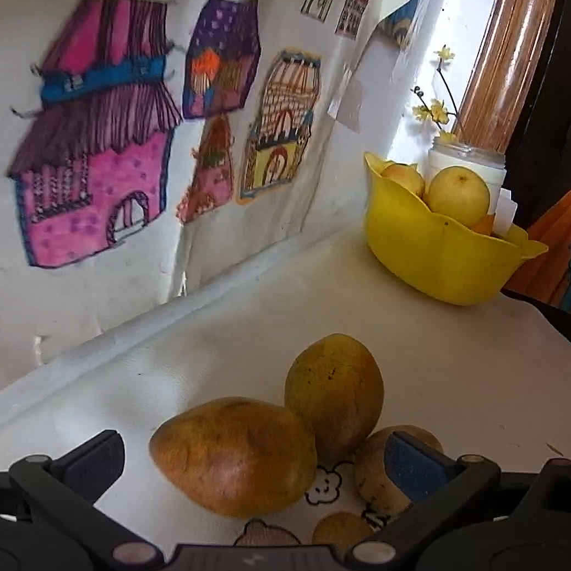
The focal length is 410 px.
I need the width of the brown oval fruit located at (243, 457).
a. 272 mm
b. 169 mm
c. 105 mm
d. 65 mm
d.
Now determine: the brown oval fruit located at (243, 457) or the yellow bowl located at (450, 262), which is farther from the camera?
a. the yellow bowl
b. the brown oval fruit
a.
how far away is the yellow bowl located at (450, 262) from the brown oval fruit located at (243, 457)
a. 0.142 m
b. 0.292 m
b.
